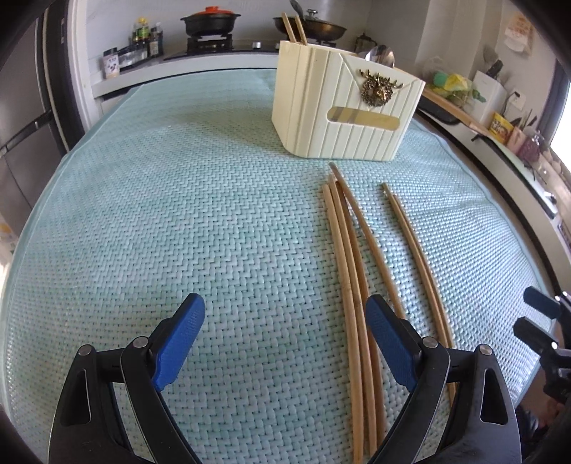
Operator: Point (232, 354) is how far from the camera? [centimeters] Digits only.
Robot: 11.1
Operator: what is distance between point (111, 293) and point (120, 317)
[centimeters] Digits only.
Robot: 2.1
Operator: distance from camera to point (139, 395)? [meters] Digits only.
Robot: 0.041
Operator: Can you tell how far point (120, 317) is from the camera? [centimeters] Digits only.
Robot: 11.1
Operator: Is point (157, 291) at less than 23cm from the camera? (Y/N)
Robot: Y
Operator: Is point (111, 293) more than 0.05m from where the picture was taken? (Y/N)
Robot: Y
